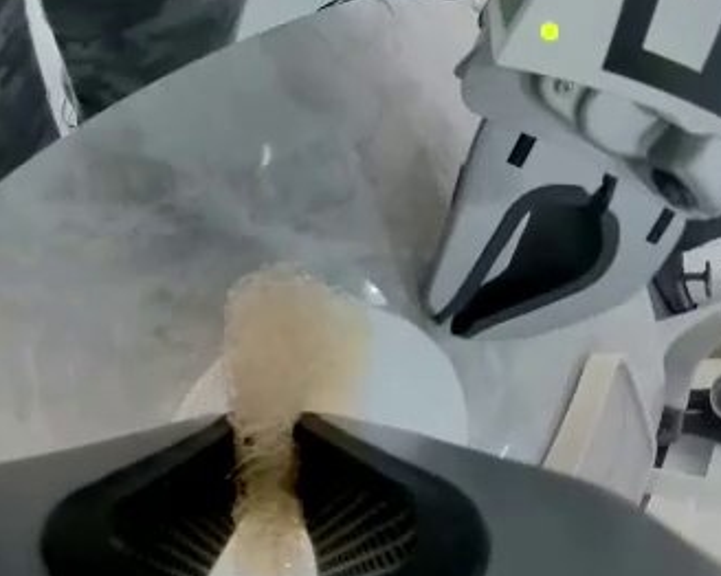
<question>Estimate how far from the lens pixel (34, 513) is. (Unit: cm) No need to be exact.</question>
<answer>3 cm</answer>
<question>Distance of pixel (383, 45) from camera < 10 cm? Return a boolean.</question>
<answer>false</answer>
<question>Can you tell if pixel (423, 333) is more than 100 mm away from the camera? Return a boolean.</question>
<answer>true</answer>
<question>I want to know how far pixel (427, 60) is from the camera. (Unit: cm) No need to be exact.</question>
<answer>23 cm</answer>
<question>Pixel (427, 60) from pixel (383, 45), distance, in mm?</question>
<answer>45 mm</answer>
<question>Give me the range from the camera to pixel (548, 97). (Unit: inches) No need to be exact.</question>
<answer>4 in</answer>
